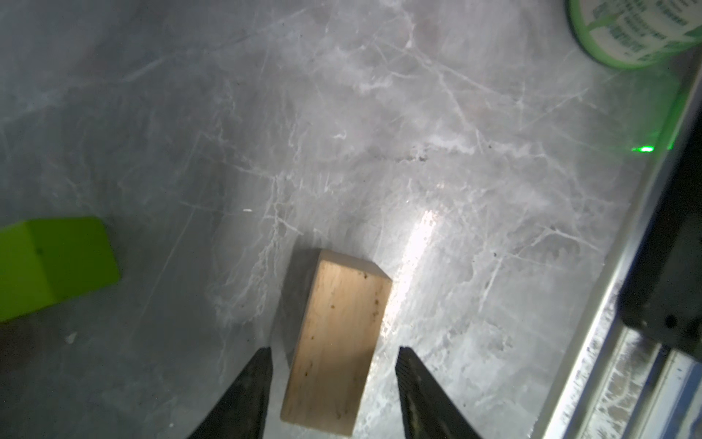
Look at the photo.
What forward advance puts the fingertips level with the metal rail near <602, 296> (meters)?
0.03 m

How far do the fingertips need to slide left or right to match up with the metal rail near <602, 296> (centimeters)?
right by 13 cm

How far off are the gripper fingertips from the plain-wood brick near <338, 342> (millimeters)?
13 mm

